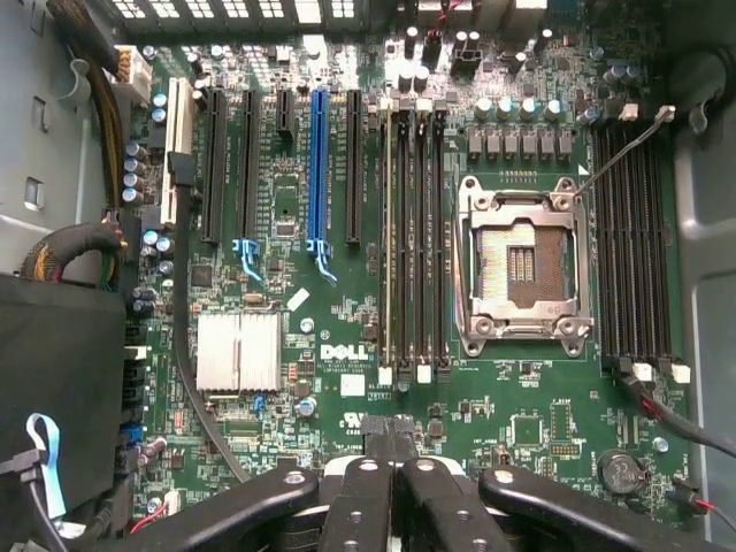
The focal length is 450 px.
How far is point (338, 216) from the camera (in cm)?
26.3
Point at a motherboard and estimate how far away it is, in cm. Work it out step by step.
Pixel: (403, 258)
Opposite edges: (140, 280), (676, 265)
Span in pixels = sqrt((676 - 140)^2 + (280 - 265)^2) = 536 px
Real span: about 30.8 cm
Distance from the camera = focal length * real span / span in pixels = 450 * 30.8 / 536 = 25.9 cm
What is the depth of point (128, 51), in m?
0.249
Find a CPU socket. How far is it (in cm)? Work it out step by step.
Pixel: (520, 240)
Opposite edges: (523, 191), (523, 338)
Span in pixels = 338 - 191 = 147 px
Real span: about 8.4 cm
Distance from the camera = focal length * real span / span in pixels = 450 * 8.4 / 147 = 25.7 cm
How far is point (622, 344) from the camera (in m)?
0.249
